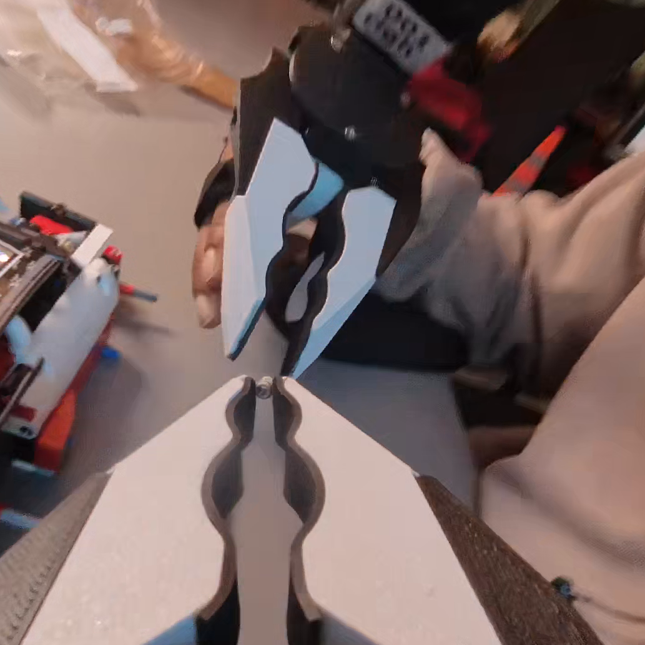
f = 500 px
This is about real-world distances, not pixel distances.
As the crow flies, the spot at pixel (153, 202) to the spot at pixel (160, 368) is 18.7 cm.
Of the spot at pixel (153, 202) and the spot at pixel (365, 178), the camera is farther from the spot at pixel (153, 202).
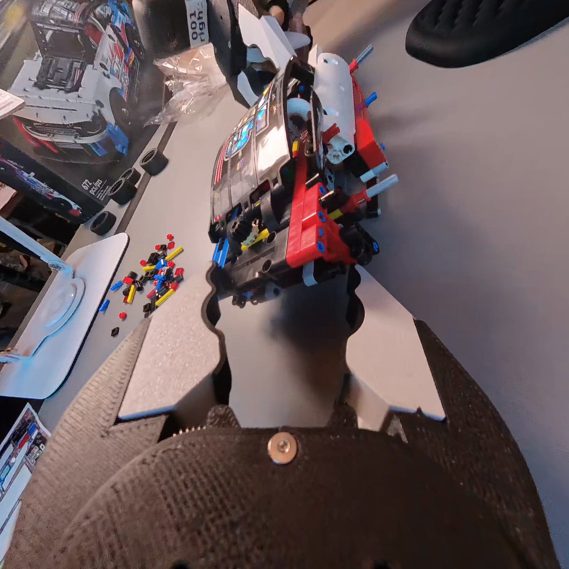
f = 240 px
As the crow flies, the tilted lego car located at (295, 172) to the spot at pixel (196, 388) is 10.6 cm.
Of the spot at pixel (469, 41) and the tilted lego car located at (295, 172), the camera is farther from the spot at pixel (469, 41).
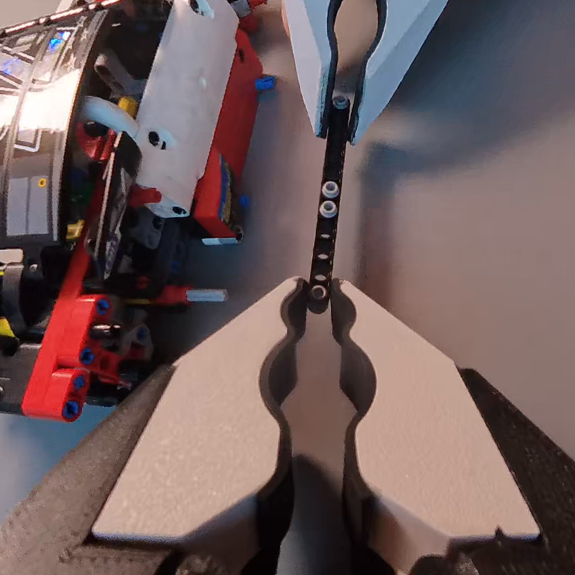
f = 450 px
As the crow flies, the spot at pixel (175, 83) to the part-built car located at (61, 196) is 6.5 cm.
Of the spot at pixel (457, 565) and the part-built car located at (61, 196), the camera is farther from the part-built car located at (61, 196).
